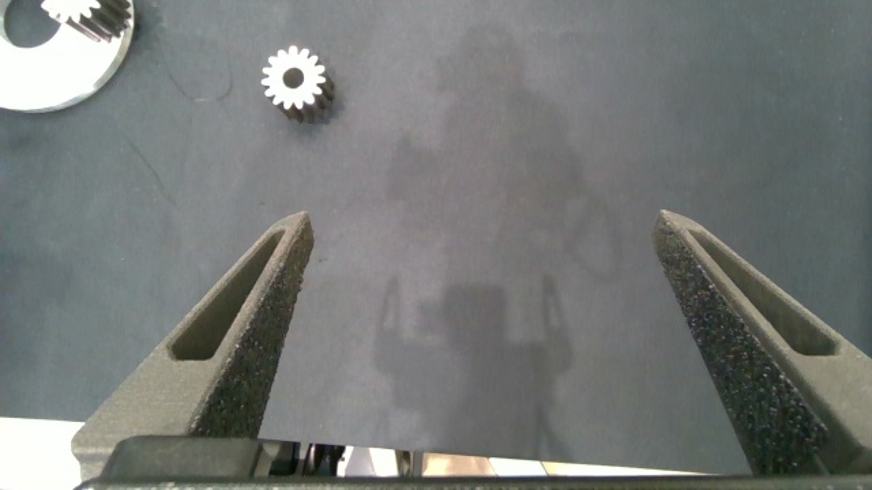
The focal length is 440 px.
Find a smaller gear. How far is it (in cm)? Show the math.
Position in the image: (297, 82)
Edge pixels: (274, 104), (322, 64)
Size in the image = sqrt((322 - 274)**2 + (104 - 64)**2) = 62 px
Actual size ~ 4.1 cm
Distance from the camera = focal length * actual size / size in the image = 440 * 4.1 / 62 = 29.1 cm
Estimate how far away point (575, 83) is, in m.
0.311
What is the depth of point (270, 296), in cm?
9.6
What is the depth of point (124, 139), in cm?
31.4
